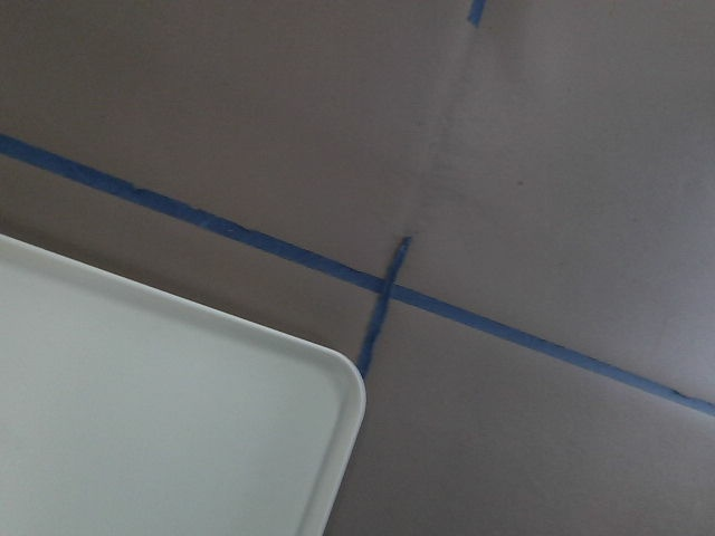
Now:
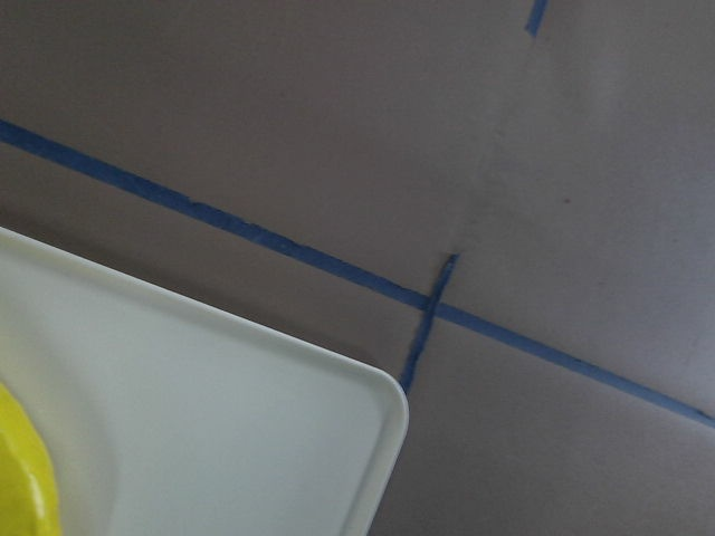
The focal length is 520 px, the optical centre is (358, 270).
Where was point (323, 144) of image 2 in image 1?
[268, 131]
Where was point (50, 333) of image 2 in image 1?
out of view
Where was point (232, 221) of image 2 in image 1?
[179, 207]
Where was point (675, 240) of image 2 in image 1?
[635, 220]
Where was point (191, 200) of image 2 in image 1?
[136, 187]
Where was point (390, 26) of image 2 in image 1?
[331, 18]
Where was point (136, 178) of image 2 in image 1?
[81, 166]
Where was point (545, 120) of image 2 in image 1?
[493, 104]
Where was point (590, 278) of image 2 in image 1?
[549, 258]
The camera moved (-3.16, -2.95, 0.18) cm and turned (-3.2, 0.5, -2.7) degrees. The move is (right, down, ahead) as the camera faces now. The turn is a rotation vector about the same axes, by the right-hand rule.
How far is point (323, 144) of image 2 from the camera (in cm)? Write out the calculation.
Match in image 1: (268, 131)
Lens distortion: small
Corrected for the turn = (268, 131) rotated by (3.2, -0.5, 2.7) degrees = (269, 95)
Shift in x = 269 - 323 = -54 px
Pixels from centre = 269 - 358 = -89 px
Depth = (focal length * move right - pixels from centre * move ahead) / shift = (520 * (-3.16) - (-89) * 0.18) / (-54) = (-1643.2 - (-16.02)) / (-54) = -1627.18 / (-54) = 30.1 cm
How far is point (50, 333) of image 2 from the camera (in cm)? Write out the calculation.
Match in image 1: out of view, so can't triangulate
Estimated depth ~ 25.3 cm
